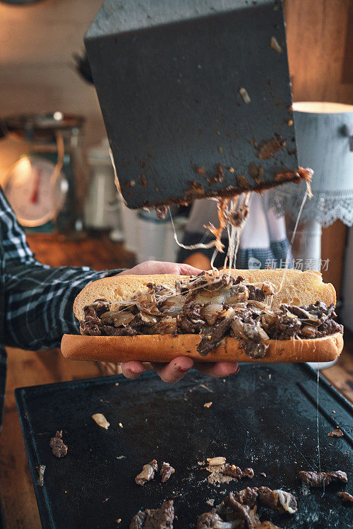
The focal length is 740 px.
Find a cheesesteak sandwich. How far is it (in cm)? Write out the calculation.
Pixel: (208, 319)
Edges: (63, 336), (335, 315)
Size in the image = sqrt((335 - 63)**2 + (336 - 315)**2) = 273 px
True size ~ 26.0 cm
Distance = focal length * true size / size in the image = 740 * 26.0 / 273 = 70.5 cm
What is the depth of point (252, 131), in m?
0.530
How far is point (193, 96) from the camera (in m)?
0.523
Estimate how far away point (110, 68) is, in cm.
51.9
